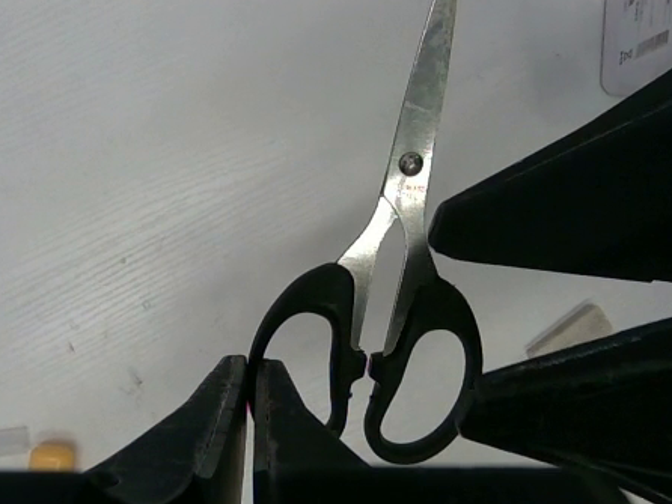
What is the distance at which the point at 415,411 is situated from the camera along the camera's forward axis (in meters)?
0.38

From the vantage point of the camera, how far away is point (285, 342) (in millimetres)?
359

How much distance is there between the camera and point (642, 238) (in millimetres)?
149

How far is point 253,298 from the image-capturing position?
355 mm

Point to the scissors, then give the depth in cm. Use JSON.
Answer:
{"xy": [415, 200], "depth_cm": 13.6}

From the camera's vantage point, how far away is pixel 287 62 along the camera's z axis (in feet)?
1.19

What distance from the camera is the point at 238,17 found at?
355 millimetres

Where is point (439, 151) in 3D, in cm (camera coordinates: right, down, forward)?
(6.3, -6.2, 38.1)

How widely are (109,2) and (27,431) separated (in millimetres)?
256

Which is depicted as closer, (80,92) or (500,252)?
(500,252)

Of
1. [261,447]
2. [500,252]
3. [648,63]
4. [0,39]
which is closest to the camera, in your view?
[261,447]

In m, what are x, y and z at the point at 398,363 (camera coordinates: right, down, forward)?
(0.015, 0.028, 0.146)

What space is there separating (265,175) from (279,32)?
8.5cm

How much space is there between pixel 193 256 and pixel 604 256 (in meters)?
0.25

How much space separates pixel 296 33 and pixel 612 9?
20.1 centimetres

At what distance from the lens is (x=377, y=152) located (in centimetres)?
37.3

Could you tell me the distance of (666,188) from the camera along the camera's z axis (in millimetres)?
141

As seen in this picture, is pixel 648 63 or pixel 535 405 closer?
pixel 535 405
